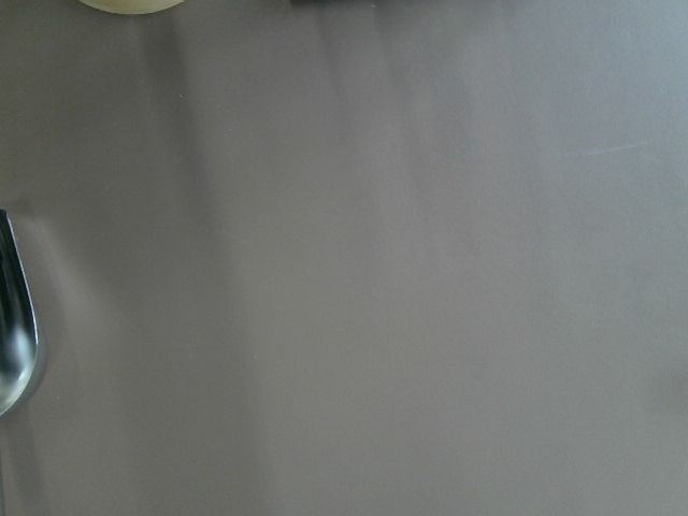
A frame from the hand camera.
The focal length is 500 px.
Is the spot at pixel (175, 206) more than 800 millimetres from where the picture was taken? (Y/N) N
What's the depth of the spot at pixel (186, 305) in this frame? The camera is 358 millimetres from the spot at pixel (186, 305).
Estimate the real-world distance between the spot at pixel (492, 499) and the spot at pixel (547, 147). They're about 259 millimetres apart.
